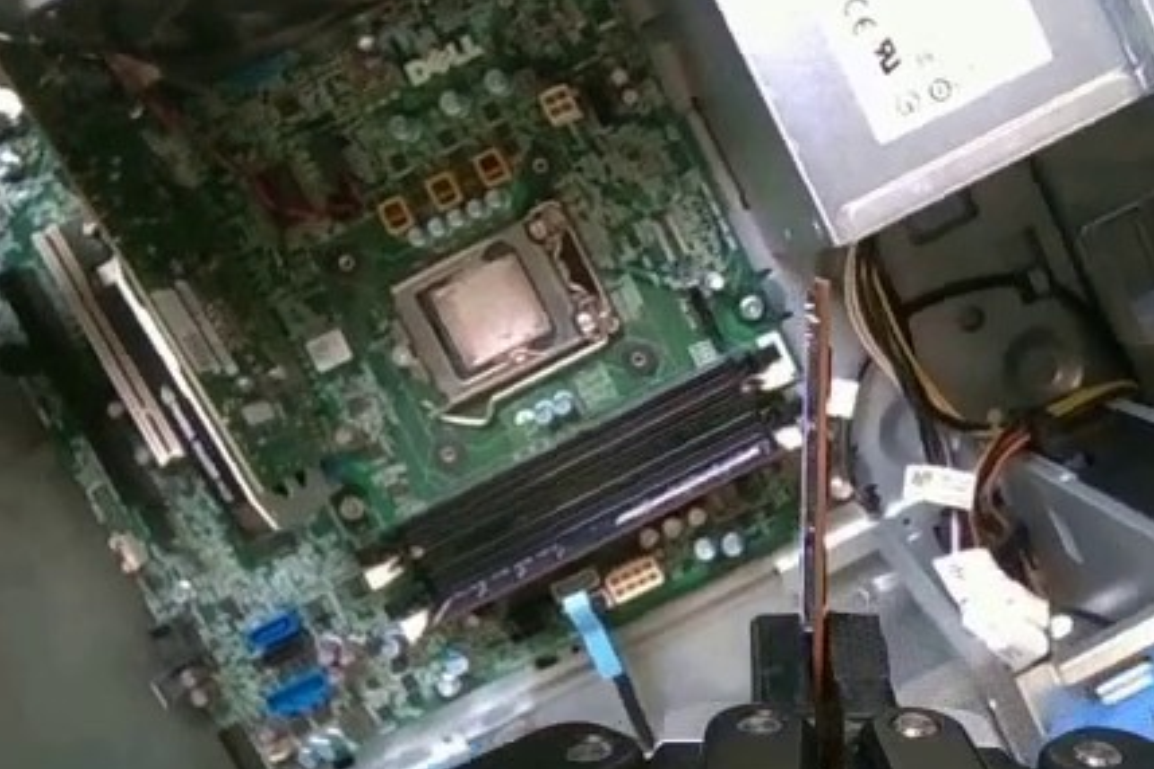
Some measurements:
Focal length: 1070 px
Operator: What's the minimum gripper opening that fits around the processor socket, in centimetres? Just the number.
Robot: 7
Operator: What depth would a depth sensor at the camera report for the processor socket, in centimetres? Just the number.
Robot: 37
